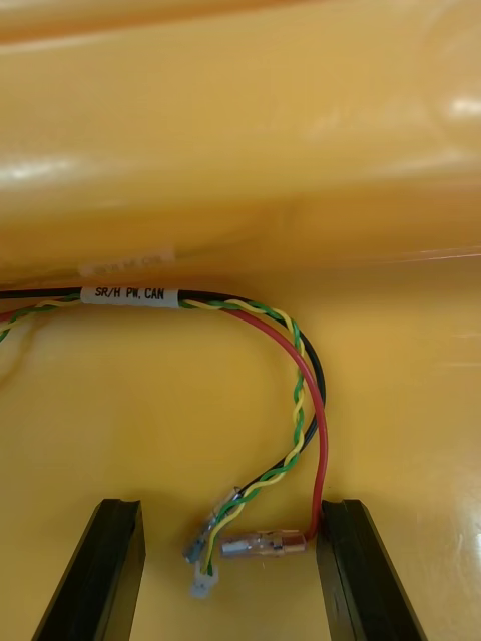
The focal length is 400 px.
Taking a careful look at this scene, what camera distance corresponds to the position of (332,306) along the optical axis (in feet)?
0.316

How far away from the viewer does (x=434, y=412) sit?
9.7 centimetres

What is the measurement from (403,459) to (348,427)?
0.053 ft

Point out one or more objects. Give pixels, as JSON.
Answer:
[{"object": "red-and-yellow cable", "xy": [318, 400]}]

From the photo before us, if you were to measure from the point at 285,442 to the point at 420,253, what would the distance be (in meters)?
0.057

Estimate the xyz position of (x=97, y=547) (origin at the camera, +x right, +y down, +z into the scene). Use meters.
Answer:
(-0.029, 0.049, 0.084)

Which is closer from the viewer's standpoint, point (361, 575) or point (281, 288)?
point (361, 575)

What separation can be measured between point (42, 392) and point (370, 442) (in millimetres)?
85

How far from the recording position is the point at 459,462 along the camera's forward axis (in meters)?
0.097

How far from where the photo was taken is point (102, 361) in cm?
10.0

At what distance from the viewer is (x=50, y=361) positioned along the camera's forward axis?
0.332 feet

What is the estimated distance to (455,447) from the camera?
3.82 inches

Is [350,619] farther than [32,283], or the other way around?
[32,283]

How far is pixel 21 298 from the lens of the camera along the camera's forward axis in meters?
0.099

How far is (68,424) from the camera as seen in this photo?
10.2 centimetres

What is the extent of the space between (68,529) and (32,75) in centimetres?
11.4

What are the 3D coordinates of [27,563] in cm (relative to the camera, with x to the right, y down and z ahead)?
(-5.6, 6.7, 10.7)

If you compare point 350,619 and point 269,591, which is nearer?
point 350,619
